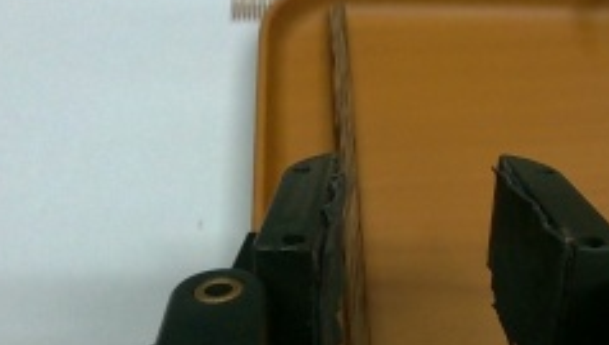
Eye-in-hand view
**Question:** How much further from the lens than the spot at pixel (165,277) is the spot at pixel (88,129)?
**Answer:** About 3.2 centimetres.

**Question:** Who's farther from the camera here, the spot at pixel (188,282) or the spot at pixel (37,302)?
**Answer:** The spot at pixel (37,302).

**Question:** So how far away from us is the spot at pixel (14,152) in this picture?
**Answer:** About 18.2 centimetres.

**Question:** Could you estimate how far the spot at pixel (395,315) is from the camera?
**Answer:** About 14.3 centimetres.

